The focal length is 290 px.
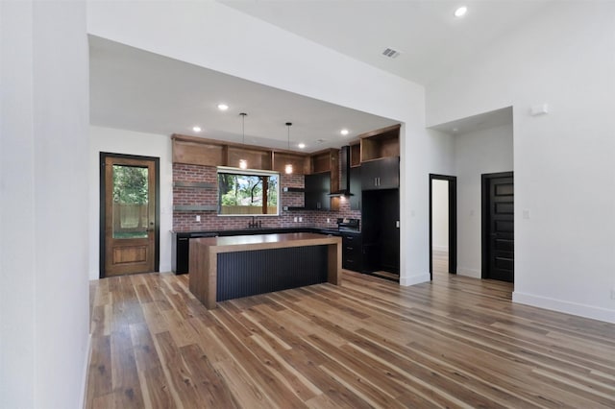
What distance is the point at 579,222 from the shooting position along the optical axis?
3725mm

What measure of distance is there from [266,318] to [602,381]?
306cm

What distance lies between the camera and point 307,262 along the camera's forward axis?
4930 millimetres

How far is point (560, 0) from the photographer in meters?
3.84

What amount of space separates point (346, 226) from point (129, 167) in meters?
4.71

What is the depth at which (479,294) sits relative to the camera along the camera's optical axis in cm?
460

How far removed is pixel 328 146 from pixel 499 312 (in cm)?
468

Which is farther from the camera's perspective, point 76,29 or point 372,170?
point 372,170

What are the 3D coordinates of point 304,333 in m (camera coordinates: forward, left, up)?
(3.07, 0.04, -1.37)

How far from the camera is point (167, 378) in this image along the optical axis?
2.27 meters

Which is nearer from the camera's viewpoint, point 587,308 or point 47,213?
point 47,213

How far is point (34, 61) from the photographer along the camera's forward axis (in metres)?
0.73

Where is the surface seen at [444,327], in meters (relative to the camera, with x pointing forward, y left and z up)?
(3.27, -1.54, -1.39)

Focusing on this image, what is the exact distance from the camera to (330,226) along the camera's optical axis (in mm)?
7617

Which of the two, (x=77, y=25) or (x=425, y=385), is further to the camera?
(x=425, y=385)

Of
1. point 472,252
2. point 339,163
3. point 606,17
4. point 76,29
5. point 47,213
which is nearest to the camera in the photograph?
point 47,213

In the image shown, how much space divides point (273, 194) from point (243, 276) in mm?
3465

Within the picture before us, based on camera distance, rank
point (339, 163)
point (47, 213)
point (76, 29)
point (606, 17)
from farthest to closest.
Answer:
point (339, 163) > point (606, 17) > point (76, 29) > point (47, 213)

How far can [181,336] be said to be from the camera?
2.99 m

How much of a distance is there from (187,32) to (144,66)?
58 cm

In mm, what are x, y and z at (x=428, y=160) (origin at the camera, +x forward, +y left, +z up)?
(5531, -2299, 834)

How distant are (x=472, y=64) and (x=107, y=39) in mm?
5022

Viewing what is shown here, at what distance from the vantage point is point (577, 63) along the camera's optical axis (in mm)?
3754
